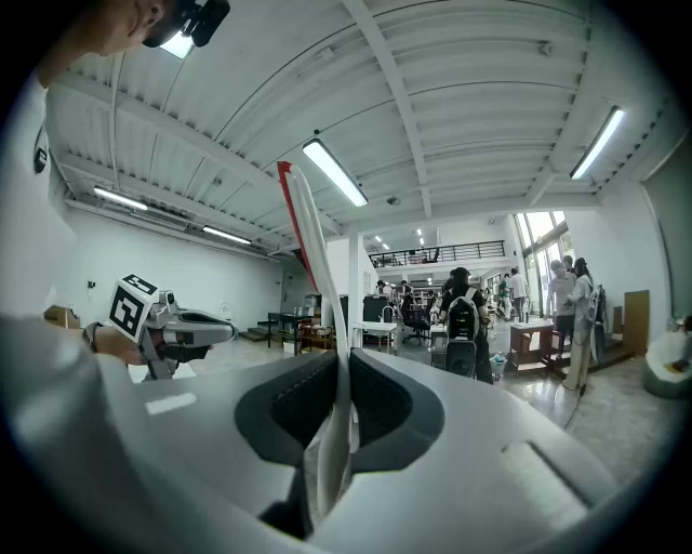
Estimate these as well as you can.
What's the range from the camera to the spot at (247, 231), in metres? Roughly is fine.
roughly 3.5 m
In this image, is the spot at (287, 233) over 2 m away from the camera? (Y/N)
Y
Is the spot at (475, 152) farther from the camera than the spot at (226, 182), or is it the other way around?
the spot at (226, 182)
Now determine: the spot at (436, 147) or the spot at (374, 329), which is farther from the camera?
the spot at (374, 329)
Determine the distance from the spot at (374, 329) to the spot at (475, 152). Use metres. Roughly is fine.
roughly 2.9 m
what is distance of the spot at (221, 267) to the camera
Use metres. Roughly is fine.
roughly 4.2 m
